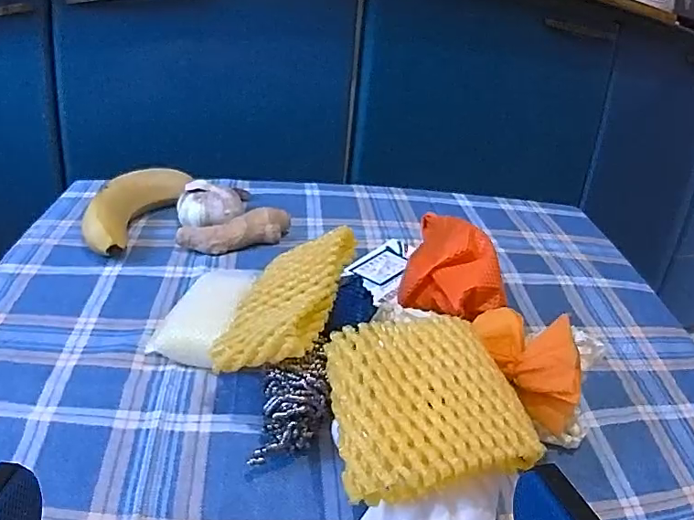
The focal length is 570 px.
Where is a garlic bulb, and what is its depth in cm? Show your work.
Position in the image: (206, 202)
Endpoints: (179, 199), (240, 213)
Apparent span = sqrt((240 - 179)**2 + (213 - 199)**2) = 63 px
True span ~ 5.3 cm
Depth = focal length * true span / apparent span = 570 * 5.3 / 63 = 48.0 cm
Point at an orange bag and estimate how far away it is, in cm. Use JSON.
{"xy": [450, 276], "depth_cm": 32.9}
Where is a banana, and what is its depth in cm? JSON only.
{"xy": [135, 193], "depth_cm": 47.2}
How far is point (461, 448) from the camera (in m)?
0.202
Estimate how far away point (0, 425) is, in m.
0.272
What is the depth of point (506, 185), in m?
0.844
